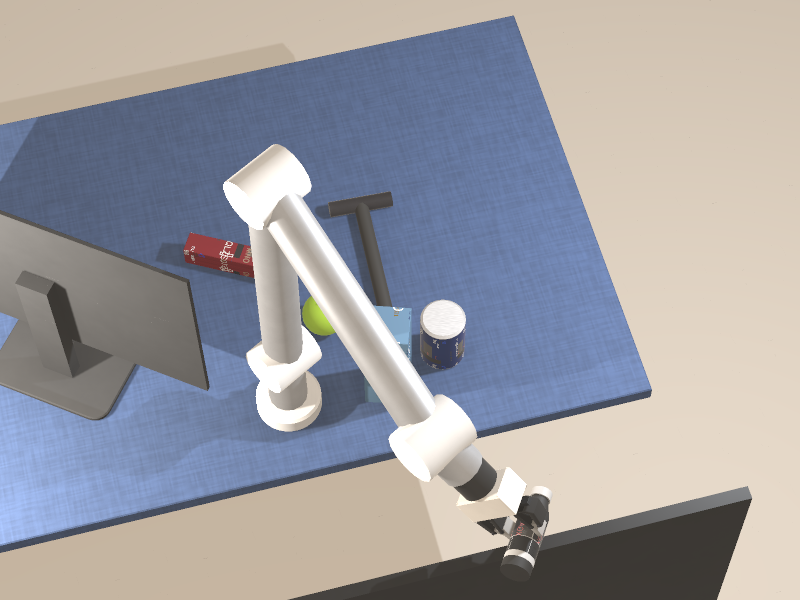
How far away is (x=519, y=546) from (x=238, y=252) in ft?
2.838

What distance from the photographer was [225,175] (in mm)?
3487

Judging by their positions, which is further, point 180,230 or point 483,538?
point 483,538

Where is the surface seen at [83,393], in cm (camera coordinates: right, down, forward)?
(-52.0, 15.4, 325.8)

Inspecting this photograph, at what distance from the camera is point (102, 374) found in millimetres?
3276

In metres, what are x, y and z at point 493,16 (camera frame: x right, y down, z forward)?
(0.228, -0.692, 4.837)

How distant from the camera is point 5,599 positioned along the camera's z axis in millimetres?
4079

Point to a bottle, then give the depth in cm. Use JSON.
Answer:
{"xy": [525, 543], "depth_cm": 274.5}

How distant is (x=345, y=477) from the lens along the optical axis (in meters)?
4.213

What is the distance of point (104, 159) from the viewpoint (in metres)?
3.506

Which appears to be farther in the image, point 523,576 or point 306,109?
point 306,109

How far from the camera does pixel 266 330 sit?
9.832 ft

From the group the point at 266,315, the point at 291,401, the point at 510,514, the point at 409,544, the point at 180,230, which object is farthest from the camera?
the point at 409,544

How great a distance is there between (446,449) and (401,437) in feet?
0.205

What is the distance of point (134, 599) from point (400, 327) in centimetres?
126.3

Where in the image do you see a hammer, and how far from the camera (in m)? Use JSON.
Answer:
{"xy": [368, 236], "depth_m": 3.390}

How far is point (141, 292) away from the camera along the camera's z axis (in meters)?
2.959

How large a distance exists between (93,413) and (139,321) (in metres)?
0.265

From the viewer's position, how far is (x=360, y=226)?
340.7 cm
